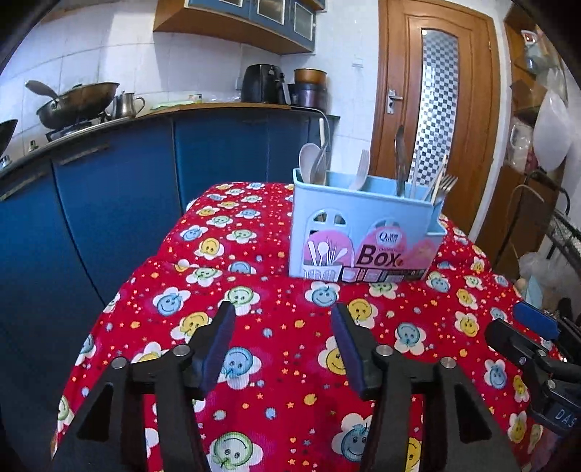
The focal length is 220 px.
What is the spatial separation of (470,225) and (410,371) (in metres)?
1.688

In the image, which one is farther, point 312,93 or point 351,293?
point 312,93

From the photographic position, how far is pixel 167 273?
0.240m

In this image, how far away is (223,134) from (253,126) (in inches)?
6.36

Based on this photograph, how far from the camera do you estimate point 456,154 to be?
1.049 meters

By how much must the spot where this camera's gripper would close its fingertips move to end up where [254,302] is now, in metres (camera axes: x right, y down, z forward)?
(-0.030, 0.018, 0.085)

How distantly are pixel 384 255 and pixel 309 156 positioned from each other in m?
0.133

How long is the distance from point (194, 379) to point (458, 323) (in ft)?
0.842

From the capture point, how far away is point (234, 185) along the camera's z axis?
50.4cm

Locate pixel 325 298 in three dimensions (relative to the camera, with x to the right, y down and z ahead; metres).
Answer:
(0.041, 0.050, 0.223)

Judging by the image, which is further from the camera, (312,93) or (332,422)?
(312,93)

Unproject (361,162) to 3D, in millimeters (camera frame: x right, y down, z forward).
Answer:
(82, -93, 222)

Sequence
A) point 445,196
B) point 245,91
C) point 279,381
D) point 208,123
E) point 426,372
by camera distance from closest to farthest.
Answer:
point 426,372
point 279,381
point 445,196
point 208,123
point 245,91

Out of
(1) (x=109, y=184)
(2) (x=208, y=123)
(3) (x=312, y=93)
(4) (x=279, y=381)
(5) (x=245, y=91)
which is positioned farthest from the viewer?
(3) (x=312, y=93)

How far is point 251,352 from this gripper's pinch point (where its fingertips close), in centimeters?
6.9

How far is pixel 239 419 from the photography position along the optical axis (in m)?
0.119

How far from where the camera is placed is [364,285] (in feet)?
0.793

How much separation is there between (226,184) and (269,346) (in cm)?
42.6

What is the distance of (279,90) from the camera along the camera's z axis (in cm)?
103.2

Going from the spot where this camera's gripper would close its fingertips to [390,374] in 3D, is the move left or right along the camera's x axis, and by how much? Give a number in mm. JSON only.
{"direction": "right", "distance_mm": 35}

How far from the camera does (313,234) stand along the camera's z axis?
0.715 feet

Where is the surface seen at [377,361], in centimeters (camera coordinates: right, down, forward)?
(3.3, 4.0, 6.8)

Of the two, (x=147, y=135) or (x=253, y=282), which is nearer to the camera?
(x=253, y=282)

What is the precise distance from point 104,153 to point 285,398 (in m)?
0.634

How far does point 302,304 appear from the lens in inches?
8.52

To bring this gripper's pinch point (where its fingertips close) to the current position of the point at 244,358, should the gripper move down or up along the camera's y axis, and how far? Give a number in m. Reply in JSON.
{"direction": "down", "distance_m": 0.054}

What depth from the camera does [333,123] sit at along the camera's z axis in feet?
4.660
